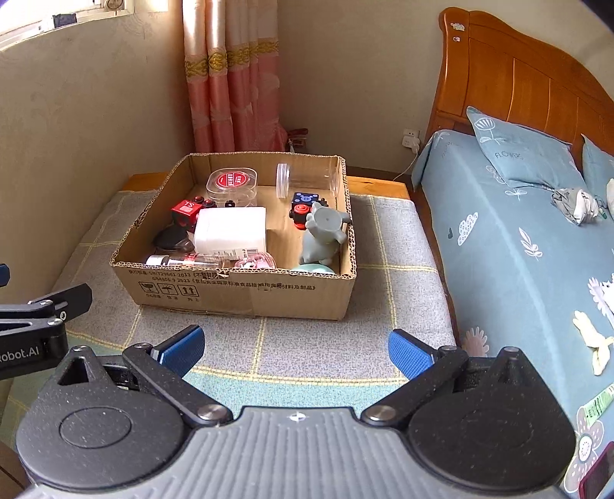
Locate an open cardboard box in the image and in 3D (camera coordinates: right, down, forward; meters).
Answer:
(245, 291), at (-0.049, 0.027, 0.272)

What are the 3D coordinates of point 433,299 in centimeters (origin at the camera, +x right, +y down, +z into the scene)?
(17.2, 4.6, 33.1)

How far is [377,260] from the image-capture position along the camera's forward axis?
374mm

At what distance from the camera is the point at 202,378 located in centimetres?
26.1

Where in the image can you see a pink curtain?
[230, 77]

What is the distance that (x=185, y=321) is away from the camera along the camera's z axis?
304 millimetres

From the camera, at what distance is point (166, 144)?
2.135 feet

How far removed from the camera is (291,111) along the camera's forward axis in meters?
1.269

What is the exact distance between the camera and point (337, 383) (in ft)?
0.865

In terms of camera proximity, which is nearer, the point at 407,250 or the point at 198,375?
the point at 198,375

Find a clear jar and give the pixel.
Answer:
[307,178]

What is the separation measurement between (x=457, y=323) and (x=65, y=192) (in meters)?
1.024

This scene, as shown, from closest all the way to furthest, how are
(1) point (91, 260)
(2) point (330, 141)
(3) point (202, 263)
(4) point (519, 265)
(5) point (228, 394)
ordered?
(5) point (228, 394), (3) point (202, 263), (1) point (91, 260), (4) point (519, 265), (2) point (330, 141)

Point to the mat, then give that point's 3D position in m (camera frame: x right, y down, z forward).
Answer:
(307, 346), at (0.011, 0.086, 0.291)

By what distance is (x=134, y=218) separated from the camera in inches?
16.26

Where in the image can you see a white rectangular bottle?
(230,230)

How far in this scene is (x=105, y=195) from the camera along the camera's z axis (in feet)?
1.483

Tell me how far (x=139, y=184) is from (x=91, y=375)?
0.532 m

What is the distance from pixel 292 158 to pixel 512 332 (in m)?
0.612

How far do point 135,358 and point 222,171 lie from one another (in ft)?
1.260

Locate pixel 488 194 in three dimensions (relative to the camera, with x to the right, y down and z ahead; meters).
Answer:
(0.591, -0.213, 0.717)

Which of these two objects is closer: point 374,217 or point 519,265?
point 374,217

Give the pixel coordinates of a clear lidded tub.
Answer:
(231,184)
